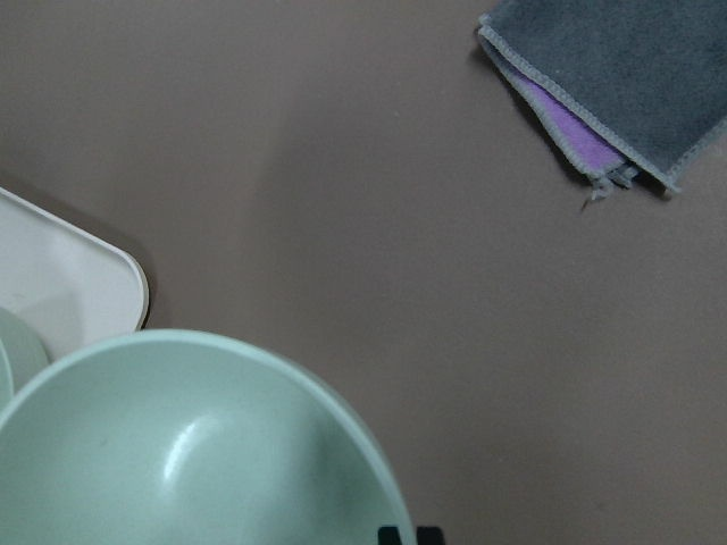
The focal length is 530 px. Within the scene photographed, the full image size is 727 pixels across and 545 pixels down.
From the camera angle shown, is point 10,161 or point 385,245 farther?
point 10,161

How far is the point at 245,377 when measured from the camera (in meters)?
0.202

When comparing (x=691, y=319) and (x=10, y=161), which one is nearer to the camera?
(x=691, y=319)

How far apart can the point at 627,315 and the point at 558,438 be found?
0.075 meters

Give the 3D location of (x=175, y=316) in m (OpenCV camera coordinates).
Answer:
(-0.125, 0.030, 0.346)

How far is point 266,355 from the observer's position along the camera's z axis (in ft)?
0.652

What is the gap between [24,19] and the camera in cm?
39.3

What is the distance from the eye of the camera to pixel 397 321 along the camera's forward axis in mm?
307

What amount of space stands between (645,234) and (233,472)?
232 millimetres

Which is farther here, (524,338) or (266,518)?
(524,338)

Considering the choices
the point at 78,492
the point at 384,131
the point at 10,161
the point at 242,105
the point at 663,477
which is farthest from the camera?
the point at 10,161

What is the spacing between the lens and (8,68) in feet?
1.296

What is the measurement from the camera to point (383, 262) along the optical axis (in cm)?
31.1

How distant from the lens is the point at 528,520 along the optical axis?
28.3 cm

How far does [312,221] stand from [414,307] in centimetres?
8.2

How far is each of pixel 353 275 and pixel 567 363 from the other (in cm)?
12.9

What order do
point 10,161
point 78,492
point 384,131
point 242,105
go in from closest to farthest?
1. point 78,492
2. point 384,131
3. point 242,105
4. point 10,161

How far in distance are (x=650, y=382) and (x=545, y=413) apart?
0.055 metres

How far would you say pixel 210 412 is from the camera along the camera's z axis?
0.207 meters

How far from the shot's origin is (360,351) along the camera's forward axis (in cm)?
31.2

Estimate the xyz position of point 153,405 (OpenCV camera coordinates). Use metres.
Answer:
(-0.081, 0.052, 0.202)

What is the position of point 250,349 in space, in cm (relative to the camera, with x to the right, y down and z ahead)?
(-4.3, 3.0, 19.8)

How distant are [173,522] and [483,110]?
256 millimetres
